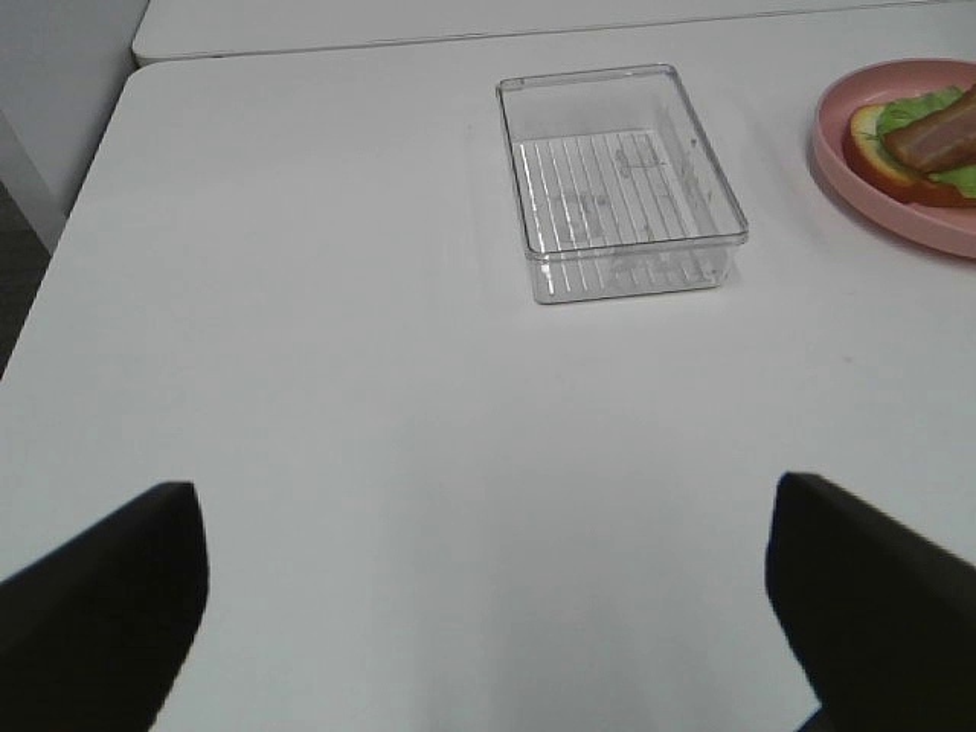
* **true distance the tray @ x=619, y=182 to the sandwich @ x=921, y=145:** 8 inches
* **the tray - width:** 6 inches
